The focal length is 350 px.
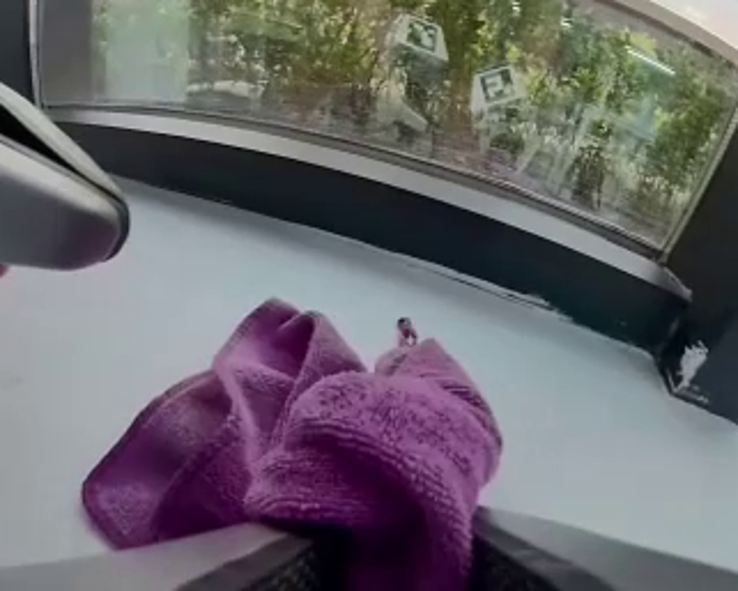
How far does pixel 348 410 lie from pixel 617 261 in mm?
218

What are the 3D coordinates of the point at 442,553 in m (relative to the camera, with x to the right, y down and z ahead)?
(0.015, 0.056, 0.063)

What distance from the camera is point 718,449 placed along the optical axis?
137mm

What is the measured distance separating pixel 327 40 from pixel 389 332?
0.28 m

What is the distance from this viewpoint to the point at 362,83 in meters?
0.29

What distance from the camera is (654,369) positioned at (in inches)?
7.47

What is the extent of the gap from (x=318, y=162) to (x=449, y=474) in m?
0.23

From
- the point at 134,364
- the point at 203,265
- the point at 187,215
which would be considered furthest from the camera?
the point at 187,215

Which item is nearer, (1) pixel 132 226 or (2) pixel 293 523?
(2) pixel 293 523

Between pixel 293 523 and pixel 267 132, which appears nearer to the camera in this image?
pixel 293 523

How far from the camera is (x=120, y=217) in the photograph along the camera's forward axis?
0.10 meters

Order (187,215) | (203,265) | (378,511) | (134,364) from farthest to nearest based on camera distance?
1. (187,215)
2. (203,265)
3. (134,364)
4. (378,511)

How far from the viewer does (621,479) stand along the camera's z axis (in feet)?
0.40

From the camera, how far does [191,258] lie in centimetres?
21.6

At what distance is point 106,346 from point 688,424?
32.7 cm

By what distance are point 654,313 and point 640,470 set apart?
119 millimetres

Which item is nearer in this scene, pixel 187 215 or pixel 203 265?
pixel 203 265

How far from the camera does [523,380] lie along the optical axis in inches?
6.61

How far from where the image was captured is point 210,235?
239 millimetres

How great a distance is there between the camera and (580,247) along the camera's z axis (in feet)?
0.68

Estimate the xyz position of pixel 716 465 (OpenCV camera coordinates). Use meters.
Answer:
(0.197, 0.094, 0.128)

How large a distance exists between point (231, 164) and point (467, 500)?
28.4 centimetres

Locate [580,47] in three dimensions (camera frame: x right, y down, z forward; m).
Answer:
(0.157, -0.196, 0.212)
